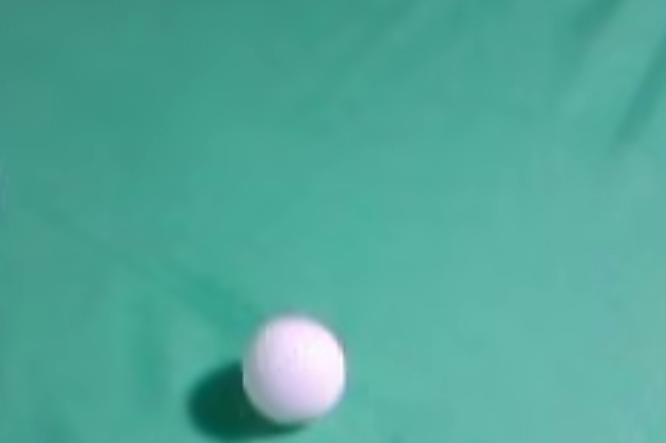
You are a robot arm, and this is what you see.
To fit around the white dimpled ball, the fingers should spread 3.9 cm.
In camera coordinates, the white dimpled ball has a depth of 53.6 cm.
